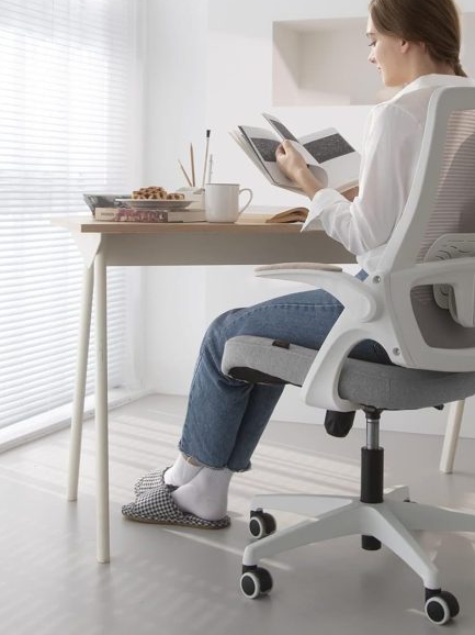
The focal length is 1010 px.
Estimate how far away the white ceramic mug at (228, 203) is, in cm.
231.2
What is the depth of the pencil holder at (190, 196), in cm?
245.9
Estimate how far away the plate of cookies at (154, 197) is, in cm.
226.8
